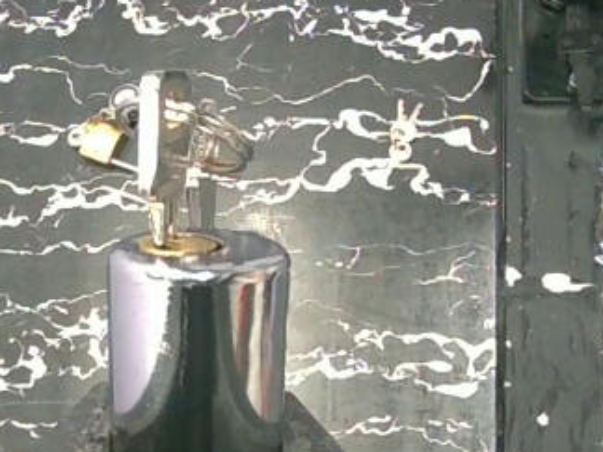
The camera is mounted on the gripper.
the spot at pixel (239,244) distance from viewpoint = 4 in
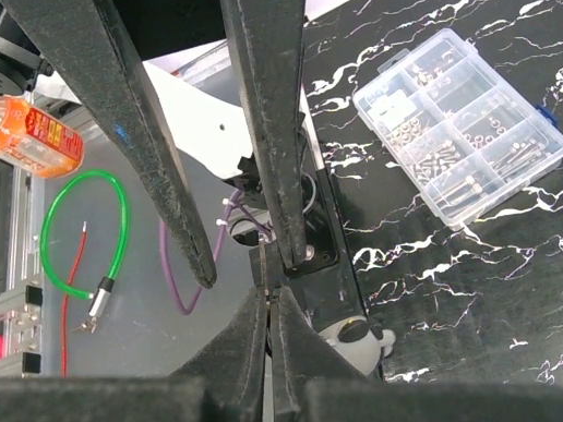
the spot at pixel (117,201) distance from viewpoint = 29 in
